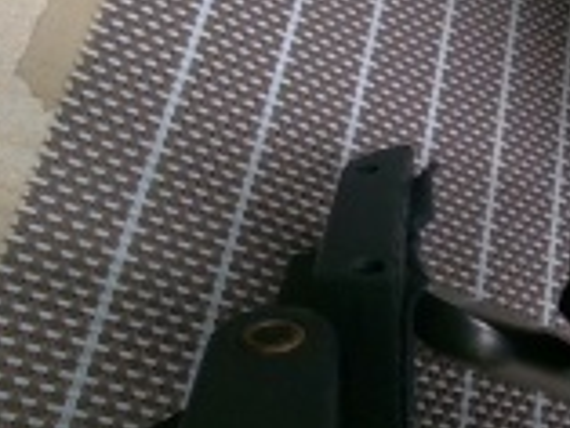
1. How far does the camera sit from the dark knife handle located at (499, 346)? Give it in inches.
From the viewpoint of this photo, the dark knife handle located at (499, 346) is 3.5 inches away.
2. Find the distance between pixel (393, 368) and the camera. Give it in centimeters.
Measured from the camera, pixel (393, 368) is 7.2 centimeters away.
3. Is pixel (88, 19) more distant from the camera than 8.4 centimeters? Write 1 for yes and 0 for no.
1
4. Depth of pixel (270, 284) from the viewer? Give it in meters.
From the lens, pixel (270, 284) is about 0.107 meters away.
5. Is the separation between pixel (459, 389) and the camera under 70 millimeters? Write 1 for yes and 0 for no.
0
